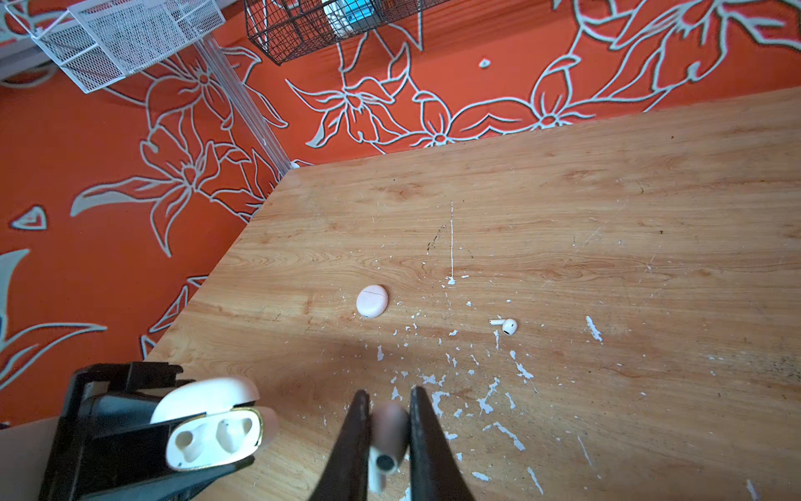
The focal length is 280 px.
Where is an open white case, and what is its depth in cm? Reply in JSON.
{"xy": [215, 439], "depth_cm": 15.1}
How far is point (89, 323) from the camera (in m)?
0.512
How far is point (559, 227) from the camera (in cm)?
41.7
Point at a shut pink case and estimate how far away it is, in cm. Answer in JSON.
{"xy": [371, 300], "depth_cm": 42.2}
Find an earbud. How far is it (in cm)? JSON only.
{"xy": [387, 451], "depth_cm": 7.5}
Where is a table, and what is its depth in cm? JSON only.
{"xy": [606, 216], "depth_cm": 40.1}
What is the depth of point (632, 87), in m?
0.526
